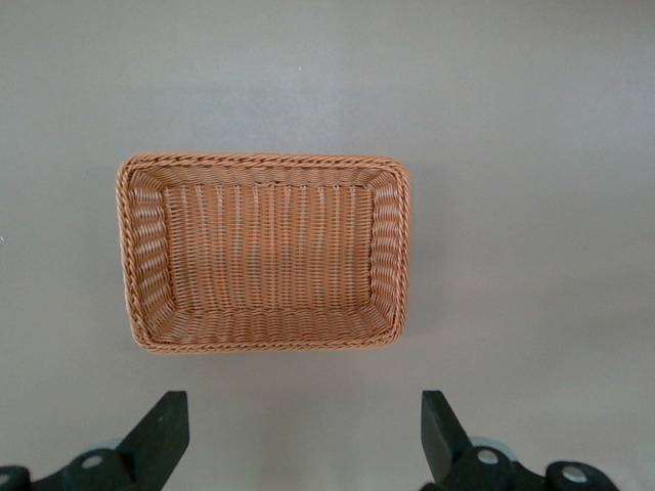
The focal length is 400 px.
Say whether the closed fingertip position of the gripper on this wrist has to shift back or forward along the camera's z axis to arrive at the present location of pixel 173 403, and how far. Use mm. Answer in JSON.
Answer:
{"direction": "back", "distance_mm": 26}

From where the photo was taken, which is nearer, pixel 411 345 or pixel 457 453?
pixel 457 453

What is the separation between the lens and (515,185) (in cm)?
55.8

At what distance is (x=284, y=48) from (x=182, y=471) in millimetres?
609

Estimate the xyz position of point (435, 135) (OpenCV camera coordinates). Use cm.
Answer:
(14.1, -15.4, 53.2)

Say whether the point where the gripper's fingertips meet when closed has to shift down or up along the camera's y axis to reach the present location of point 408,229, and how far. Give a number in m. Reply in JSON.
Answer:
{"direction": "up", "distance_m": 0.087}

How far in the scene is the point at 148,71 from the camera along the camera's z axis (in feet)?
1.57

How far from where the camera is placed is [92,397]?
0.55m

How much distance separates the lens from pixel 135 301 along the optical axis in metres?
0.47

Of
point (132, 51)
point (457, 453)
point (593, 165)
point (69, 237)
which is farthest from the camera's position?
point (593, 165)

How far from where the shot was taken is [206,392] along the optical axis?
0.56 m

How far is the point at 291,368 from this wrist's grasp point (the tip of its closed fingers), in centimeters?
42.6

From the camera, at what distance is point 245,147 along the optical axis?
1.672 ft

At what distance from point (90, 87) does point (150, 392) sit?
0.41m

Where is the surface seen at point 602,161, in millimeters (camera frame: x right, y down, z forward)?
(390, -128, 565)

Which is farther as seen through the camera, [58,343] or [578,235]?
[578,235]

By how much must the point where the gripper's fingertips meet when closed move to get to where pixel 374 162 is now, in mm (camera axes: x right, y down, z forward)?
(62, -166, 306)

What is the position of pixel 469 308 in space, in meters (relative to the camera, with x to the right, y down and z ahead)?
(0.205, 0.087, 0.586)

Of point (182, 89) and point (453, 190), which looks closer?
point (182, 89)

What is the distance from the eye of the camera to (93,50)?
469 millimetres

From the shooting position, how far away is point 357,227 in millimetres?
541

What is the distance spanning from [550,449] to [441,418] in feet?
2.22

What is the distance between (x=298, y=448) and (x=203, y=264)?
1.033 feet

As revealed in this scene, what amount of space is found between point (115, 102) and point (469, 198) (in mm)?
476

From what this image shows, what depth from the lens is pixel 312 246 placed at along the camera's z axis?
0.54 meters

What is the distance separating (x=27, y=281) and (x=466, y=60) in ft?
2.10

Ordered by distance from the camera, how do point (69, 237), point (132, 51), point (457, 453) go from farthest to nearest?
point (69, 237), point (132, 51), point (457, 453)
